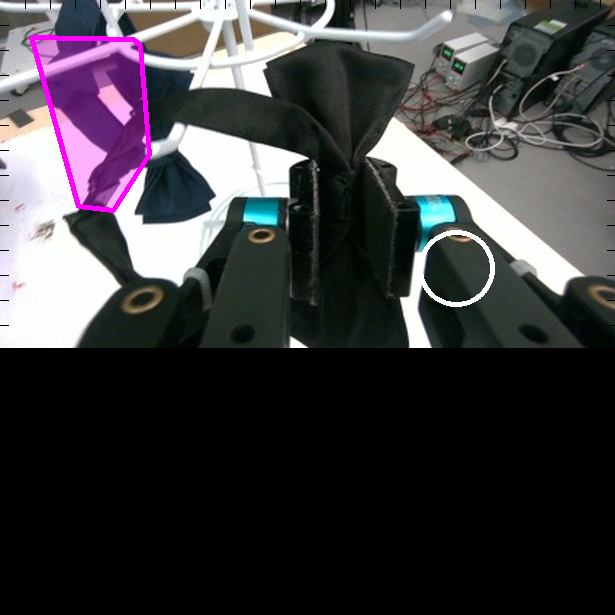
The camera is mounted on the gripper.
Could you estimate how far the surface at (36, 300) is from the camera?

26.7 cm.

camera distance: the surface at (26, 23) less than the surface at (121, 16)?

No.

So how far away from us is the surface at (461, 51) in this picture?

138.6 cm.

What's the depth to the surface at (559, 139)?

122.6 cm.

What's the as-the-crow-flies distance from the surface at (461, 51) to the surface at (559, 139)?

53.4 cm.

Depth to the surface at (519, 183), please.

112.5 cm.

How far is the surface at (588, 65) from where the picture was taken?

116.9 cm.

